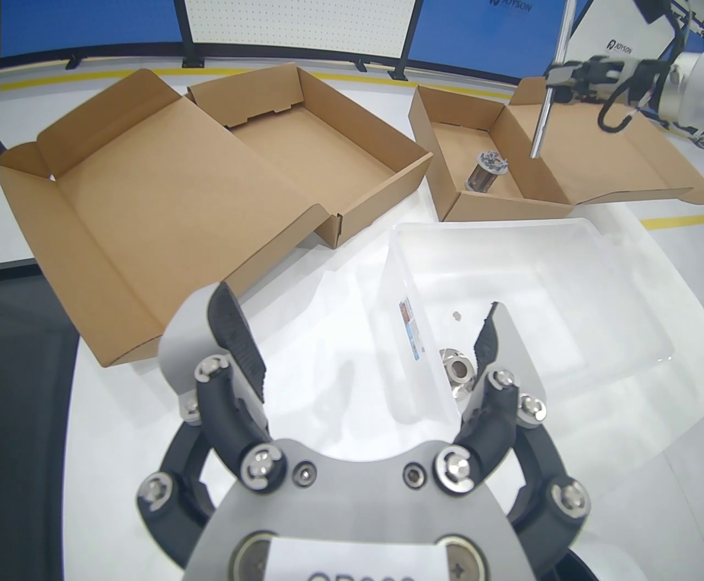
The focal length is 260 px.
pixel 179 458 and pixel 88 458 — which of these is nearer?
pixel 179 458

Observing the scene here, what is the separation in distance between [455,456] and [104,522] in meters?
0.31

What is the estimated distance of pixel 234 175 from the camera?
0.31 m

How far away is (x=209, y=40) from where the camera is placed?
4.436 ft

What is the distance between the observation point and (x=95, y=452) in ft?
0.72

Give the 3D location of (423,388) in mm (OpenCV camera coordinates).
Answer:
(76, 95, 258)

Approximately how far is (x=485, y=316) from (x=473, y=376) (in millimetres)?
93

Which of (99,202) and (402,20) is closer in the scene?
(99,202)

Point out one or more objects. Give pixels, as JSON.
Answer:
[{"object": "clear bin", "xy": [606, 248]}]

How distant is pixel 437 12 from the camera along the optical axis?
148.9 centimetres

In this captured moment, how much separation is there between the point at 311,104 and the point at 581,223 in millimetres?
489

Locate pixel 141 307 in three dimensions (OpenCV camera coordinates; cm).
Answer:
(-20.1, 1.5, 25.0)

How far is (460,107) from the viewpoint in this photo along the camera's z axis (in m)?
0.54

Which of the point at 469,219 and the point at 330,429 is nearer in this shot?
the point at 330,429

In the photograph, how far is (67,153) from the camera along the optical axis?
11.65 inches

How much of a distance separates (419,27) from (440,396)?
2.23 metres

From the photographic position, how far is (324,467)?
0.06 metres

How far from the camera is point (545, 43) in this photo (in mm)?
1769
